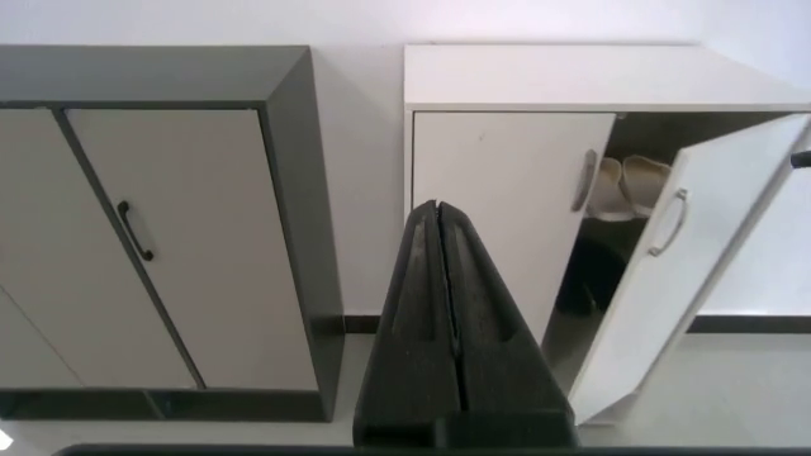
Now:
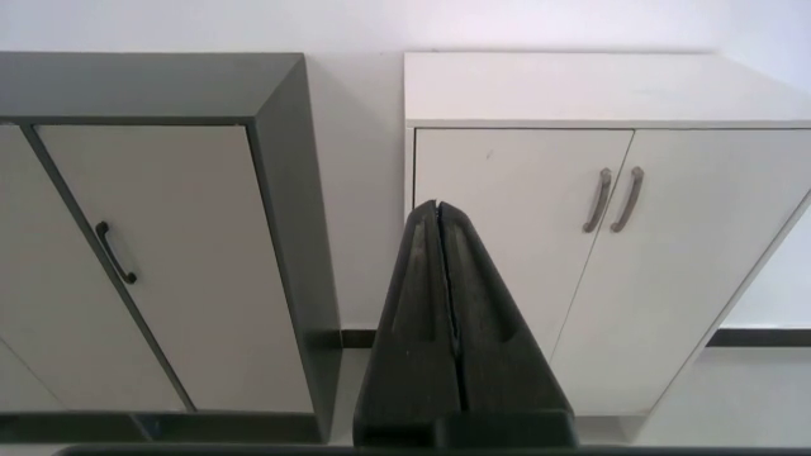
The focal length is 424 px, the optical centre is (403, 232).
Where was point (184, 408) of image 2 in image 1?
[195, 385]
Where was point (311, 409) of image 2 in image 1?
[315, 387]
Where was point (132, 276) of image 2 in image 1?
[149, 254]
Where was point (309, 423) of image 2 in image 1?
[314, 400]
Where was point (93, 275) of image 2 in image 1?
[112, 253]
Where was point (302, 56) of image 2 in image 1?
[308, 48]
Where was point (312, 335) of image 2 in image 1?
[316, 319]
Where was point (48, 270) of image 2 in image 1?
[72, 248]
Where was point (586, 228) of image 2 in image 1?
[573, 208]
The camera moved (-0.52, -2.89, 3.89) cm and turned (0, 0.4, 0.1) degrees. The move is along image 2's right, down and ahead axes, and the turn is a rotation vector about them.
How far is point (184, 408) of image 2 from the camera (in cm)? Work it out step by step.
Same point in image 1: (195, 385)
Lens distortion: small
With the camera's turn undone = (195, 385) rotated by (0, -0.4, -0.1) degrees = (192, 386)
Parallax in y = 386 − 408 = -22 px
Pixels from centre = 386 − 232 = 154 px
Depth = (focal length × move down − pixels from centre × move ahead) / parallax = (424 × (-2.89) − 154 × 3.89) / (-22) = (-1225.36 − 599.06) / (-22) = -1824.42 / (-22) = 82.9 cm
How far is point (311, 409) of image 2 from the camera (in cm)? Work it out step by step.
Same point in image 1: (315, 387)
Lens distortion: small
With the camera's turn undone = (315, 387) rotated by (0, -0.4, -0.1) degrees = (312, 387)
Parallax in y = 387 − 409 = -22 px
Pixels from centre = 387 − 232 = 155 px
Depth = (focal length × move down − pixels from centre × move ahead) / parallax = (424 × (-2.89) − 155 × 3.89) / (-22) = (-1225.36 − 602.95) / (-22) = -1828.31 / (-22) = 83.1 cm
